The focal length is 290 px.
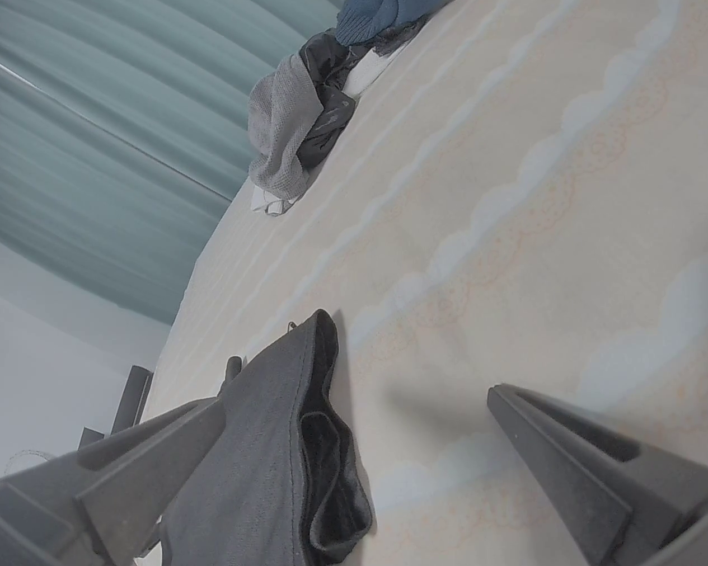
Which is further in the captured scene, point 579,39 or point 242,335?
point 242,335

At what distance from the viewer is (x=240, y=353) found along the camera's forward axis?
0.287m

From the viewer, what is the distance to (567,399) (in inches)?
2.63

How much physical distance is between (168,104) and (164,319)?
1.904 meters

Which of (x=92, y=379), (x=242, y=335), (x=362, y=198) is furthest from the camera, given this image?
(x=92, y=379)

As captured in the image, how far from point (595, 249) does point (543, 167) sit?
0.043 metres

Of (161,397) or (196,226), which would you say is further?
(196,226)

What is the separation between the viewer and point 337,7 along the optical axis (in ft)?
3.214

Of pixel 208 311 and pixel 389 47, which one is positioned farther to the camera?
pixel 208 311

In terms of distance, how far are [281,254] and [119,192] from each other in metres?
1.888

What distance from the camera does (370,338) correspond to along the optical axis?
0.143 metres

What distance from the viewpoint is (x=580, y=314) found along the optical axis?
72 millimetres

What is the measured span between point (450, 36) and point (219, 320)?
0.472m

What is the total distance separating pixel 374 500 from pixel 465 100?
21.5 cm

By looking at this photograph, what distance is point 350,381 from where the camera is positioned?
0.141m

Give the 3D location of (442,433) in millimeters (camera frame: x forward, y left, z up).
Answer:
(93, -31, -52)

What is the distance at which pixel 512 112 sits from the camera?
0.120 metres

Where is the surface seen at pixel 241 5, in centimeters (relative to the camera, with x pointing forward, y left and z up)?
(91.0, 51.3, 124.9)

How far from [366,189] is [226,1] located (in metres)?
1.491

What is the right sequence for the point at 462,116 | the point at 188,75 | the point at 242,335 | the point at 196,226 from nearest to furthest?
the point at 462,116, the point at 242,335, the point at 188,75, the point at 196,226

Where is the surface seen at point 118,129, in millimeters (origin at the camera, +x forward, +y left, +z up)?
(1197, 1325, 832)

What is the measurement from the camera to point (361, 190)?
0.717 feet

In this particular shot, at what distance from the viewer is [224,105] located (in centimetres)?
124.4
